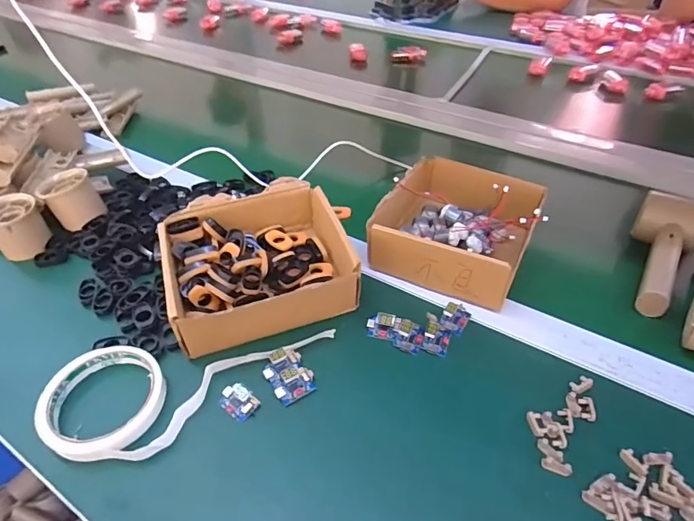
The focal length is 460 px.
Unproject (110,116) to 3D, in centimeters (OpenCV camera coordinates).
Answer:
(-37.8, -23.0, 73.5)

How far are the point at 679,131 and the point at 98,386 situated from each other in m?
1.12

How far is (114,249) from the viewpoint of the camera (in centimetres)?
48.7

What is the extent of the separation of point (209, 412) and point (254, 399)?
37 millimetres

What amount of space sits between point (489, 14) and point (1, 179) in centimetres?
110.8

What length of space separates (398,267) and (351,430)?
16.1cm

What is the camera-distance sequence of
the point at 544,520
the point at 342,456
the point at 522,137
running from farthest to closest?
the point at 522,137 > the point at 342,456 > the point at 544,520

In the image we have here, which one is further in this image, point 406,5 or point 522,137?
point 522,137

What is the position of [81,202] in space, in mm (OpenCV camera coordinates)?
(-297, -65, 514)

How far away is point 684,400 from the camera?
0.36m

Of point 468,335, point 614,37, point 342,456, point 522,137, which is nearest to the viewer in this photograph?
point 342,456

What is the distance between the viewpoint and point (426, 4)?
1066 mm

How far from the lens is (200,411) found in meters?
0.37

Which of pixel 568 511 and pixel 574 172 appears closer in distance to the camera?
pixel 568 511

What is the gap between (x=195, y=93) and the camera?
6.281 feet

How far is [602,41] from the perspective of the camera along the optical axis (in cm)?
87.5

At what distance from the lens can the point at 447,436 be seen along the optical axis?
1.151 ft

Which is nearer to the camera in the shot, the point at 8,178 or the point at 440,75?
the point at 8,178

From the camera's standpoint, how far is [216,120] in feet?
6.50

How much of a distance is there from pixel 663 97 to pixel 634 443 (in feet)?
2.15

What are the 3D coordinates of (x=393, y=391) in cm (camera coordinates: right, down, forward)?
(3.8, 10.8, 38.0)

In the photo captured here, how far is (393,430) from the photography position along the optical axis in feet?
1.18

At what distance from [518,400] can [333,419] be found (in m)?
0.15
